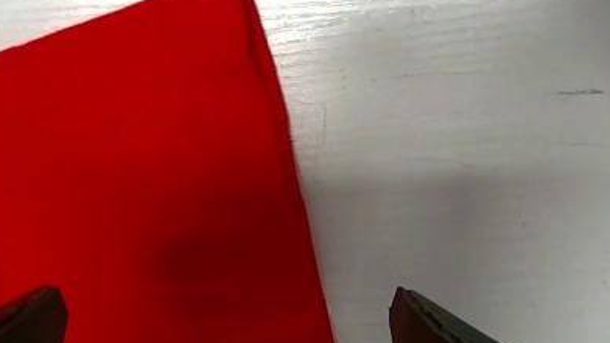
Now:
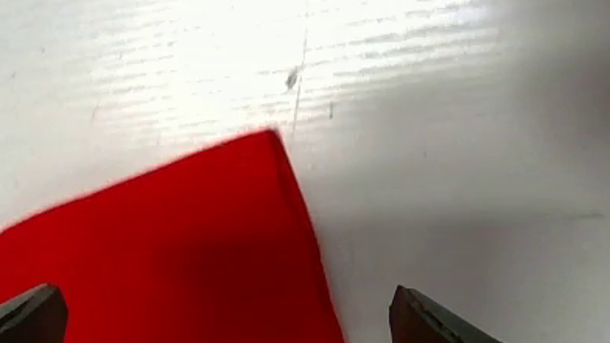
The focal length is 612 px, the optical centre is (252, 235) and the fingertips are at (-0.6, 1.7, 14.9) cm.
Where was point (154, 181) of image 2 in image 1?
[106, 31]
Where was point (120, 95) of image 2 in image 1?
out of view
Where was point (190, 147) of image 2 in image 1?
out of view
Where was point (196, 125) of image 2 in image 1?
out of view
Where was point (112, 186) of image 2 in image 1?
[58, 33]
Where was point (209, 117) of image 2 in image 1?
out of view
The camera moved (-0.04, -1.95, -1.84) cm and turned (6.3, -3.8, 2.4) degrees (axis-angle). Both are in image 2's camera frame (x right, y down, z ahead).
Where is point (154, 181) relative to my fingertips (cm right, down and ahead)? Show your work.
Match in image 1: (106, 31)
Lens distortion: small
With the camera's turn undone = (106, 31) rotated by (-6.3, 3.8, -2.4) degrees = (145, 111)
Disparity in y = 111 - 181 = -70 px
Pixels from centre = 111 - 235 = -124 px
Depth = (focal length * move down - pixels from centre * move ahead) / disparity = (612 * (-1.95) - (-124) * (-1.84)) / (-70) = (-1193.4 - 228.16) / (-70) = -1421.56 / (-70) = 20.3 cm
Right of the camera = (x - centre x) * depth / focal length = (154 - 252) * 20.3 / 612 = -3.3 cm
Down from the camera = (y - centre y) * depth / focal length = (181 - 235) * 20.3 / 612 = -1.8 cm
Offset = (right, down, depth) - fingertips = (-3.3, -1.8, 20.3) - (-0.6, 1.7, 14.9) = (-2.7, -3.5, 5.4) cm
Between the fingers? no
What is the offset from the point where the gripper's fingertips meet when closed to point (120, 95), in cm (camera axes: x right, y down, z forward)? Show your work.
Match in image 1: out of view, so can't triangulate
Estimated depth ≈ 19.9 cm
Right of the camera = (x - centre x) * depth / focal length = (120 - 252) * 19.9 / 612 = -4.3 cm
Down from the camera = (y - centre y) * depth / focal length = (95 - 235) * 19.9 / 612 = -4.6 cm
Offset = (right, down, depth) - fingertips = (-4.3, -4.6, 19.9) - (-0.6, 1.7, 14.9) = (-3.7, -6.3, 5.0) cm
Between the fingers? no
